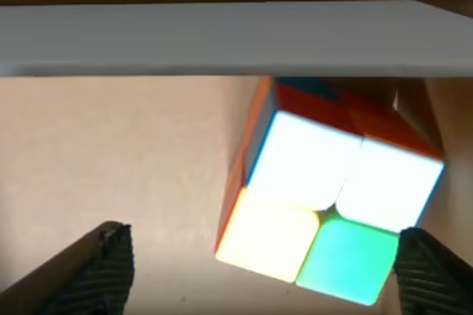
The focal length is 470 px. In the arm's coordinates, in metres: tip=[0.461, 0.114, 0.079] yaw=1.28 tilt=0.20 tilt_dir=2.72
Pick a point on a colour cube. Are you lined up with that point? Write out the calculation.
Colour cube: at (334, 172)
Where the gripper would land: (258, 194)
Error right in the picture ~ 0.020 m
Error up in the picture ~ 0.006 m
Picture right, in the arm's axes = (cos(yaw), sin(yaw)) = (cos(1.28), sin(1.28)) = (0.287, 0.958)
Picture up, in the arm's axes = (-sin(yaw), cos(yaw)) = (-0.958, 0.287)
Move = error right * picture right + error up * picture up = 0.020 * (0.287, 0.958) + 0.006 * (-0.958, 0.287) = (0.000, 0.021) m
Target = tip + move = (0.461, 0.114) + (0.000, 0.021) = (0.461, 0.135) m
Length of the move = sqrt(0.000**2 + 0.021**2) = 0.021 m
Lined up (within 0.02 m)? 0.021 >= 0.02, so no
